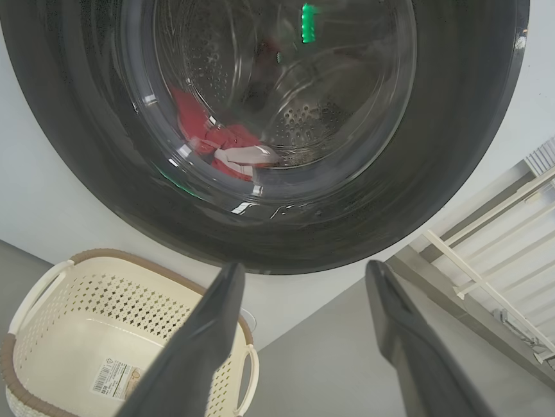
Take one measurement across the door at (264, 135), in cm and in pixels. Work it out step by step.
Actual span: about 48.7 cm
Opposite edges: (45, 135), (494, 135)
Span in pixels = 494 - 45 = 449 px
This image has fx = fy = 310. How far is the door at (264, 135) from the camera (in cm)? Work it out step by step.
Depth = focal length * actual span / span in pixels = 310 * 48.7 / 449 = 33.6 cm
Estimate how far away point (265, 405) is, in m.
0.66
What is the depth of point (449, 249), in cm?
173.8
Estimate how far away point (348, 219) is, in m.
0.41
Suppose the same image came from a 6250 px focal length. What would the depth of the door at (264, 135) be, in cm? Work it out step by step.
Depth = focal length * actual span / span in pixels = 6250 * 48.7 / 449 = 677.9 cm
